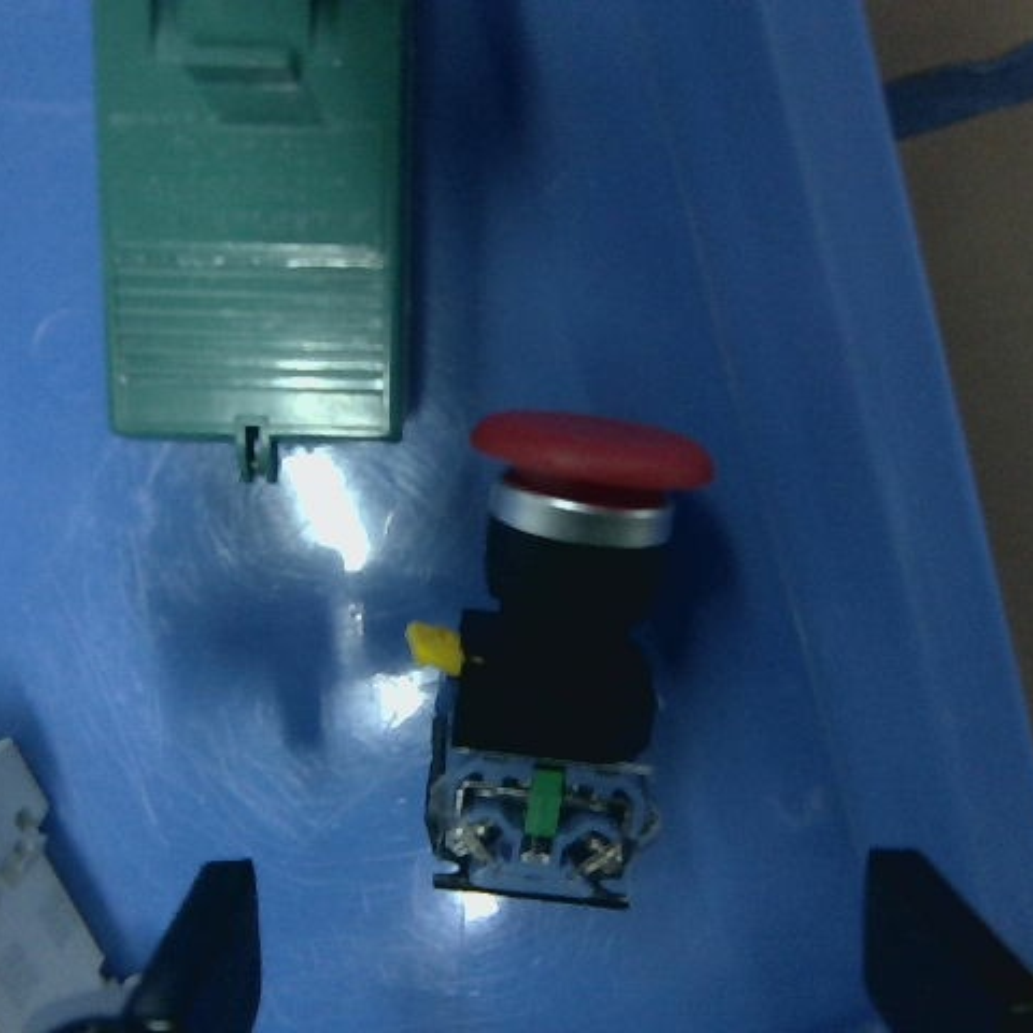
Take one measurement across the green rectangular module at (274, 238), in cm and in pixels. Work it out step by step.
True size ≈ 3.9 cm
Endpoints: (104, 238), (403, 238)
Apparent size = 403 − 104 = 299 px
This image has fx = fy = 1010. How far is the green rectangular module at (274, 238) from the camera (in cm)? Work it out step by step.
Depth = focal length × true size ÷ apparent size = 1010 × 3.9 ÷ 299 = 13.2 cm
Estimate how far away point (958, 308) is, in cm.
16.8
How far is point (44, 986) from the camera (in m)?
0.169
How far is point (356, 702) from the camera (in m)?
0.179
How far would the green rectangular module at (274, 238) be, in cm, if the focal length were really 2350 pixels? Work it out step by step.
Depth = focal length × true size ÷ apparent size = 2350 × 3.9 ÷ 299 = 30.7 cm
